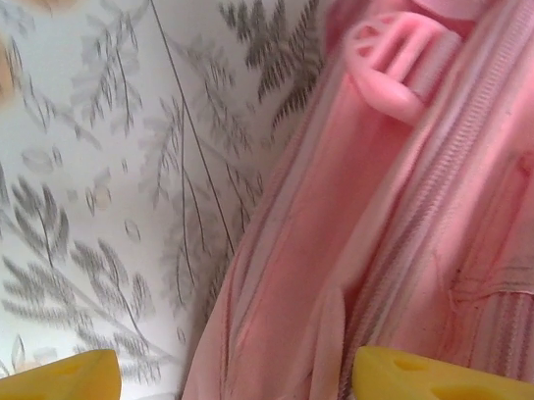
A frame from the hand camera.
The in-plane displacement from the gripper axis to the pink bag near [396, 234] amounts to 0.038 m to the right and 0.028 m up.
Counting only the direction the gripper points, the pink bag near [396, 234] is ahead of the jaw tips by 0.015 m.
